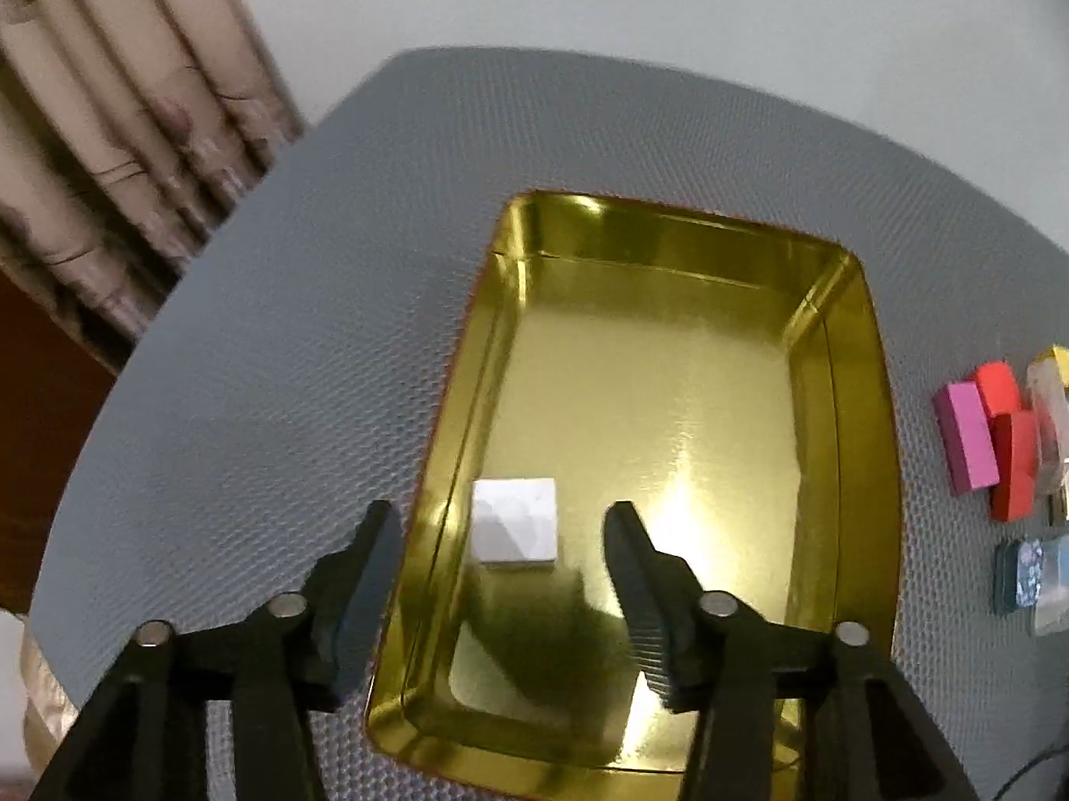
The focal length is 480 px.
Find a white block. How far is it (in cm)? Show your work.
Position in the image: (515, 522)
Edge pixels: (471, 521), (557, 521)
Span in pixels = 557 − 471 = 86 px
Physical span ≈ 2.8 cm
Depth = focal length × physical span / span in pixels = 480 × 2.8 / 86 = 15.6 cm
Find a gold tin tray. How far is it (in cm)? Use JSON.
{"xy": [856, 357], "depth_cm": 16.2}
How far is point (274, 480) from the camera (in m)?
0.21
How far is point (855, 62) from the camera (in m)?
0.23
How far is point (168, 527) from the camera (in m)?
0.21
